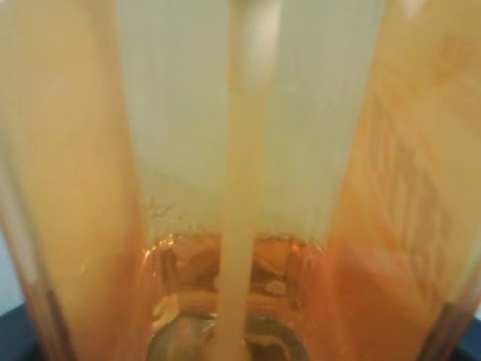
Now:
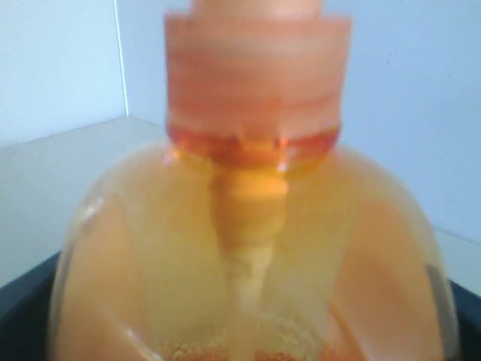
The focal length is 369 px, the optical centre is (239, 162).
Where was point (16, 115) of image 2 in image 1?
out of view
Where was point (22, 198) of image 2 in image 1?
out of view
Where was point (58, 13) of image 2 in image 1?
out of view
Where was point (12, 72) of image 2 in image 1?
out of view
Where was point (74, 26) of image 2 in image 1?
out of view
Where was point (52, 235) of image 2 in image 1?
out of view
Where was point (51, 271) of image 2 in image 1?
on the gripper
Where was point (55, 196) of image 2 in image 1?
out of view
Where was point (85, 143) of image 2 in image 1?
out of view
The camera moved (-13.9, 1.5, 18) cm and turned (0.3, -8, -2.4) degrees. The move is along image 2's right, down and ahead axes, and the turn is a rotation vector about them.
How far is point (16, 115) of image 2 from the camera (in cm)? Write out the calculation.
In image 1: out of view, so can't triangulate
Depth ≈ 61.4 cm
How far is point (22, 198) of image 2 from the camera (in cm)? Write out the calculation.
In image 1: out of view, so can't triangulate
Depth ≈ 46.9 cm
